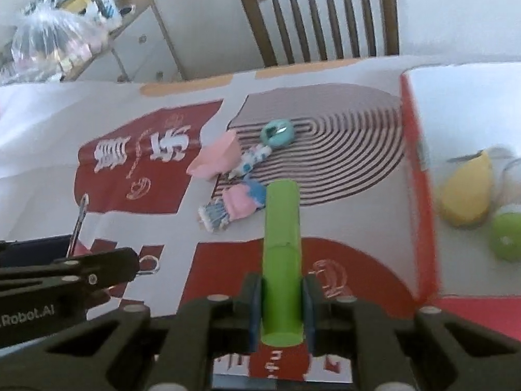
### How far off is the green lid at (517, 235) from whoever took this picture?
~10.0 in

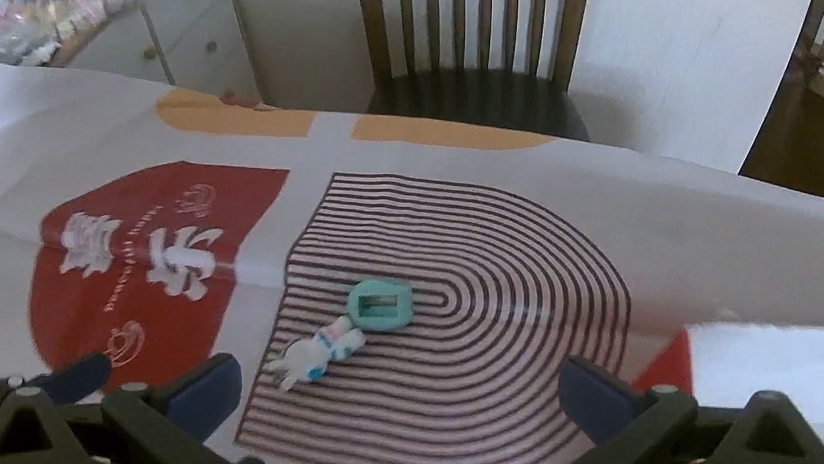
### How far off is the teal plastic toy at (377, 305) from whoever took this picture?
~11.2 in

